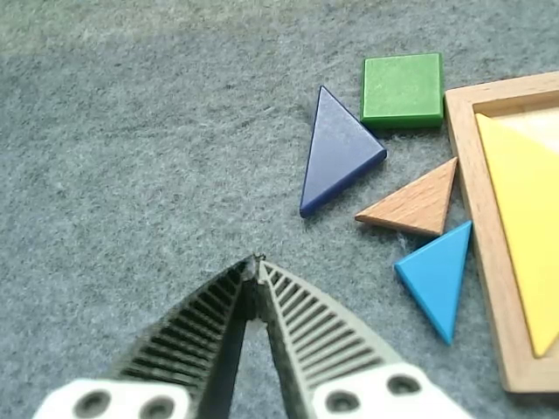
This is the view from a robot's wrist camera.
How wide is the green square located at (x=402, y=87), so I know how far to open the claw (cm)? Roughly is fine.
Close to 3 cm.

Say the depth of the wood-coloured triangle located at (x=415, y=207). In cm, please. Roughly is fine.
I'd say 16 cm.

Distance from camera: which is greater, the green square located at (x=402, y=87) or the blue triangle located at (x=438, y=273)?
Farther: the green square

